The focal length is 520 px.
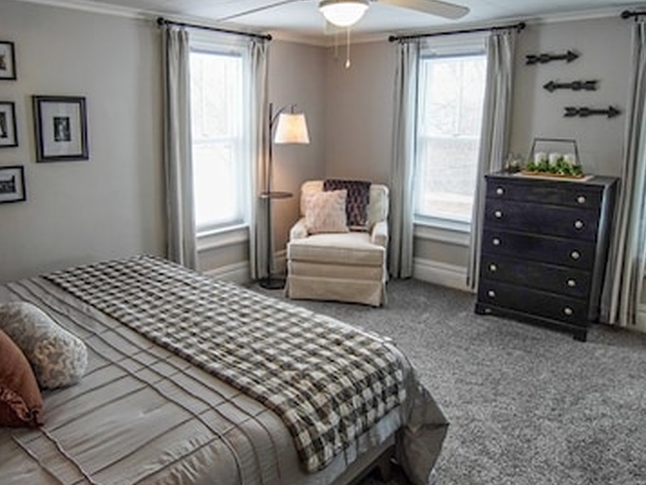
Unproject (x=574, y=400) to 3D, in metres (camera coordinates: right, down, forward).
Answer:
(1.39, 0.88, 3.16)

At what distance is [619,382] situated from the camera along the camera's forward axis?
3398 mm

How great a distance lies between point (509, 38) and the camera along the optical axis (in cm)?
428

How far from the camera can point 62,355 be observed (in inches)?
70.6

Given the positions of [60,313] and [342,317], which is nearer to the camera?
[60,313]

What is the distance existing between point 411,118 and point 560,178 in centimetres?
147

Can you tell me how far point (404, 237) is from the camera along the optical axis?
5.13 meters

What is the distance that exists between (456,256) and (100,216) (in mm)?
3168

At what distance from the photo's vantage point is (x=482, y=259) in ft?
14.1

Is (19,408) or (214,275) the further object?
(214,275)

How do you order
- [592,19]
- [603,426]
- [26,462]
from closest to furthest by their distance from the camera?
[26,462] → [603,426] → [592,19]

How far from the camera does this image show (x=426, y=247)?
5.17 metres

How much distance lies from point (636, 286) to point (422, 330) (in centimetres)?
159

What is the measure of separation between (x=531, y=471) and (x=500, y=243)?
6.57 feet

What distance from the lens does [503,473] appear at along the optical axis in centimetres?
252

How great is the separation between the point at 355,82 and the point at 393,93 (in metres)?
0.48

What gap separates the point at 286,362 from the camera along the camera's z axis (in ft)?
6.70

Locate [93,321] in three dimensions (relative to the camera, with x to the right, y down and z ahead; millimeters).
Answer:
(-1091, 370, 2384)

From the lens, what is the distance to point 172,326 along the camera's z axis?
233 cm

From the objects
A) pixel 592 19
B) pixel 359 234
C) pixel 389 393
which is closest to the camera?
pixel 389 393

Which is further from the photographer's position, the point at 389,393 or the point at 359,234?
the point at 359,234

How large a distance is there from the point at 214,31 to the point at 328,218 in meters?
1.90

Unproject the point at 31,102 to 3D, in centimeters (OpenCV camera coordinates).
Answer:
(-191, -92, 318)
